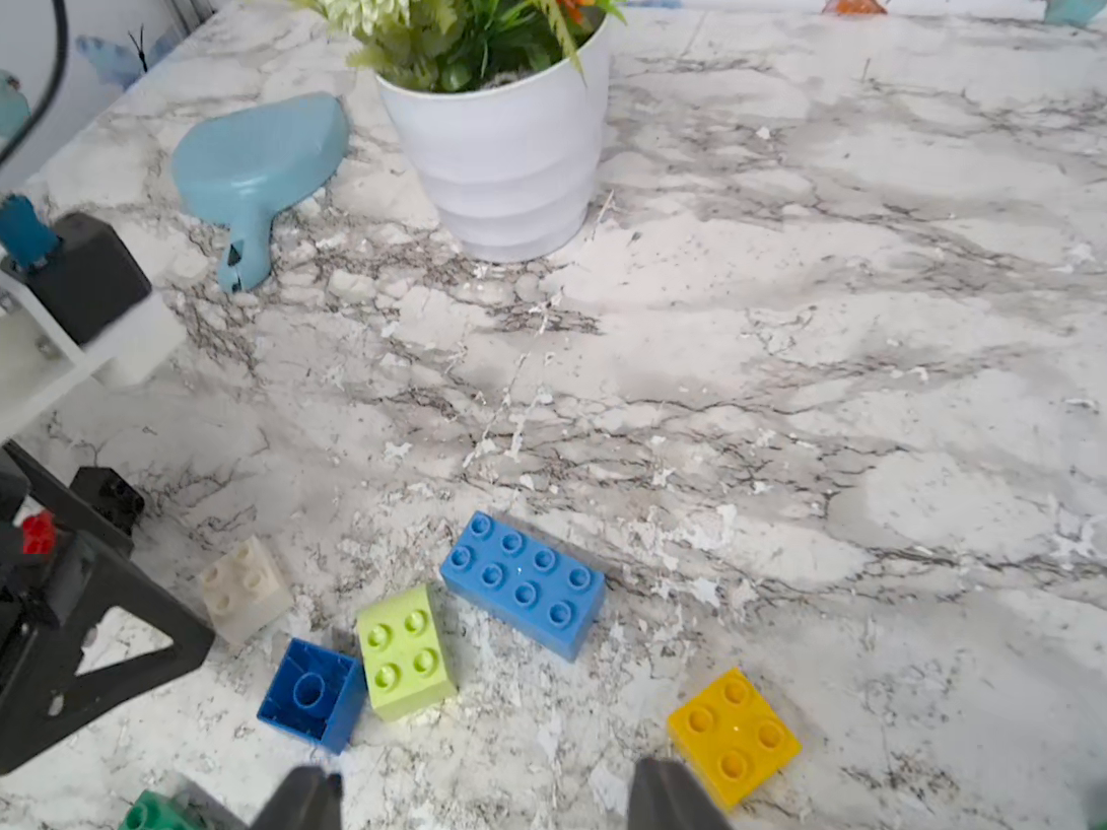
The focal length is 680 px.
To keep a tool well away from the blue brick seen at (533, 586), on which side of the white square lego brick seen at (241, 586) should it wait, left or right in the image?
Answer: left
Does the left half of the photo contain more or less of the white square lego brick seen at (241, 586) than the right half?
Answer: more
